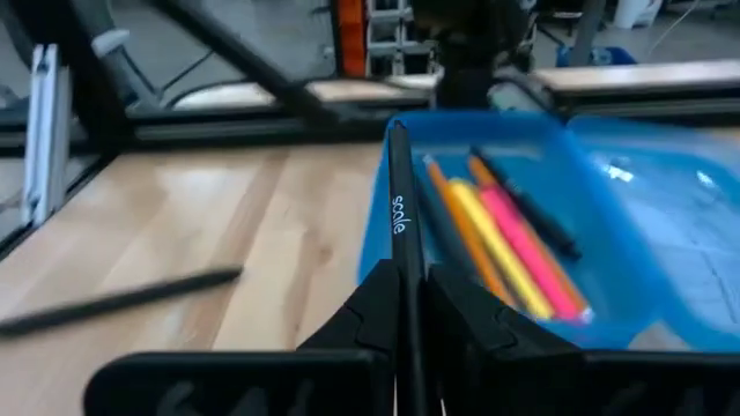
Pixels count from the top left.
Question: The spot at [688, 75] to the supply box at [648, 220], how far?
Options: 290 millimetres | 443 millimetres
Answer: 290 millimetres

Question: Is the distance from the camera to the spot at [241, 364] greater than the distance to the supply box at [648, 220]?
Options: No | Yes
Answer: No

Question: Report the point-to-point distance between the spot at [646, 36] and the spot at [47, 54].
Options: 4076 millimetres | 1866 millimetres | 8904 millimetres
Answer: 4076 millimetres

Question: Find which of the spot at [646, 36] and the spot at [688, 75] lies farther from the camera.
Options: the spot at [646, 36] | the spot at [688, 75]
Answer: the spot at [646, 36]

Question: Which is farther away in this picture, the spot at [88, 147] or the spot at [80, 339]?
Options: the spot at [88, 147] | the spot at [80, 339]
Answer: the spot at [88, 147]

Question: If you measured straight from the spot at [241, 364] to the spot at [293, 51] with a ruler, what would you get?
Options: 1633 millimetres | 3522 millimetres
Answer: 3522 millimetres

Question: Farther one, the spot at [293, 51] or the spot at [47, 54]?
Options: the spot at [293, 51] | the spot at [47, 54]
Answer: the spot at [293, 51]

